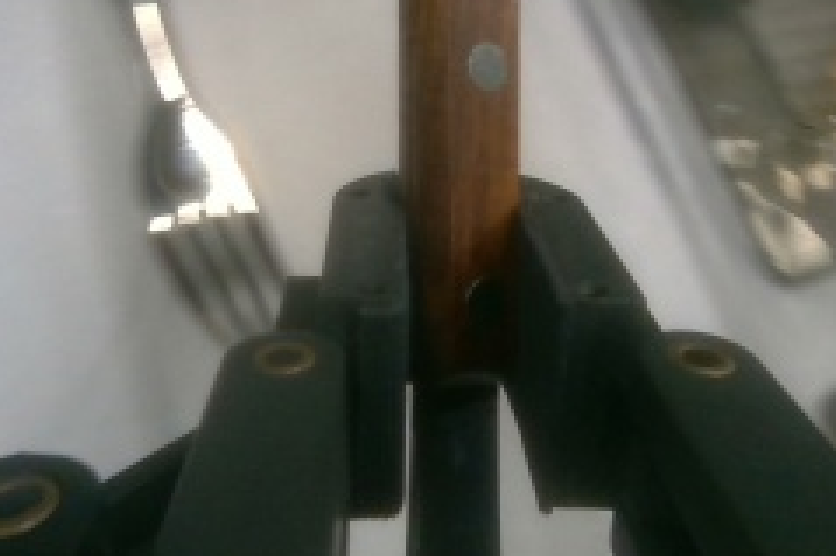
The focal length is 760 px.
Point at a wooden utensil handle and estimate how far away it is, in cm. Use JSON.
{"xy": [452, 68], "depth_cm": 8.9}
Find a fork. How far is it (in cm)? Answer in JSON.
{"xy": [208, 229], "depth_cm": 16.4}
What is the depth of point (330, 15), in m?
0.200
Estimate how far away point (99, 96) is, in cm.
16.7
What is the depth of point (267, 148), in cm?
17.7
